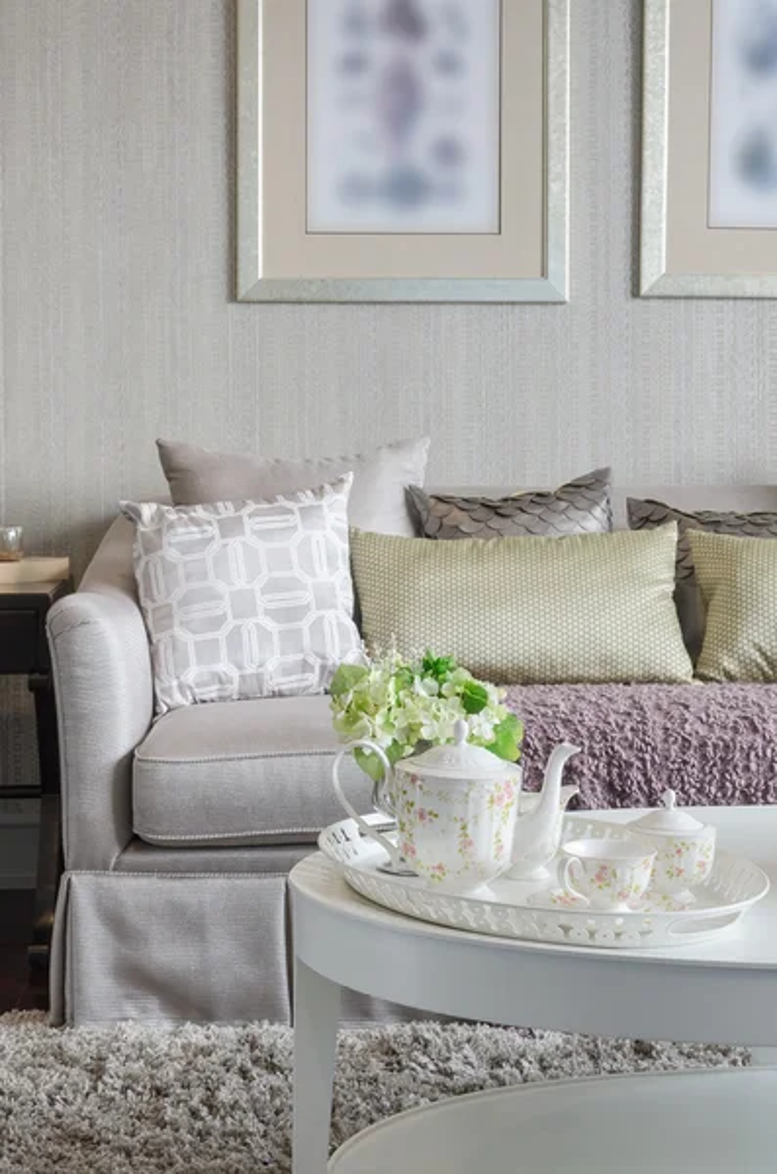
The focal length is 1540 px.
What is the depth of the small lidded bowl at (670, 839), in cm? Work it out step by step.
Endpoints: (644, 814), (705, 882)
True span ≈ 9.0 cm
Span in pixels = sqrt((705 - 644)^2 + (882 - 814)^2) = 91 px
Depth = focal length * true span / span in pixels = 1540 * 9.0 / 91 = 152.3 cm
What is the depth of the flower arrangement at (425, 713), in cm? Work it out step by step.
Endpoints: (331, 718), (515, 713)
True span ≈ 19.6 cm
Span in pixels = sqrt((515 - 331)^2 + (718 - 713)^2) = 184 px
Depth = focal length * true span / span in pixels = 1540 * 19.6 / 184 = 164.0 cm
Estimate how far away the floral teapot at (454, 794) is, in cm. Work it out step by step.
Endpoints: (335, 794), (561, 794)
True span ≈ 22.2 cm
Span in pixels = 561 - 335 = 226 px
Depth = focal length * true span / span in pixels = 1540 * 22.2 / 226 = 151.3 cm
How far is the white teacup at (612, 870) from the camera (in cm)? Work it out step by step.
Endpoints: (558, 872), (652, 872)
True span ≈ 8.8 cm
Span in pixels = 652 - 558 = 94 px
Depth = focal length * true span / span in pixels = 1540 * 8.8 / 94 = 144.2 cm
